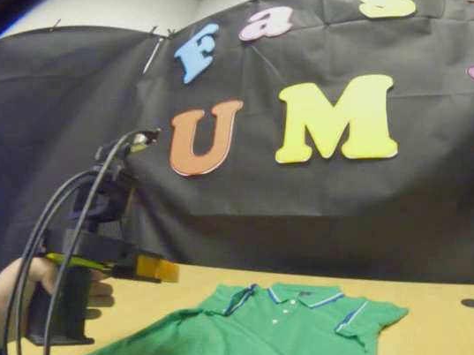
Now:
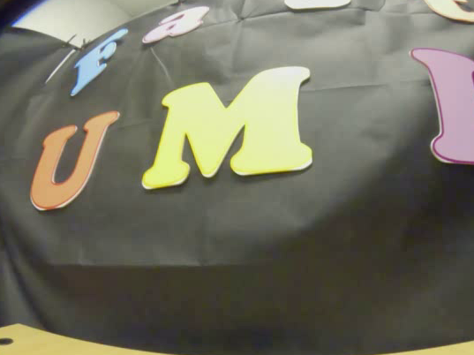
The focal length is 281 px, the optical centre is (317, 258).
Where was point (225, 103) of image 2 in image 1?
[332, 103]
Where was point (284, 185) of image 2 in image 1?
[379, 166]
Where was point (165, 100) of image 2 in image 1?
[281, 95]
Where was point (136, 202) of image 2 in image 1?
[269, 172]
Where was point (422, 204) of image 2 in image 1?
[469, 185]
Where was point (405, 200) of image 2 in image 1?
[458, 182]
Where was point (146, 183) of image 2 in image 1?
[279, 159]
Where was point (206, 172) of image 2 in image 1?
[324, 154]
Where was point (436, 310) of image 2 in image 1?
[473, 257]
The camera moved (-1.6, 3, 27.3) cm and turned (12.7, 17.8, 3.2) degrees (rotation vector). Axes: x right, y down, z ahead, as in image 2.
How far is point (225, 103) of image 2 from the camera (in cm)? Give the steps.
Match in image 1: (332, 103)
Lens distortion: too large to triangulate
Estimated depth ≈ 47.7 cm
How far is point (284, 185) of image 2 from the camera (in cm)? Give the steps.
Match in image 1: (379, 166)
Lens distortion: too large to triangulate
Estimated depth ≈ 45.3 cm
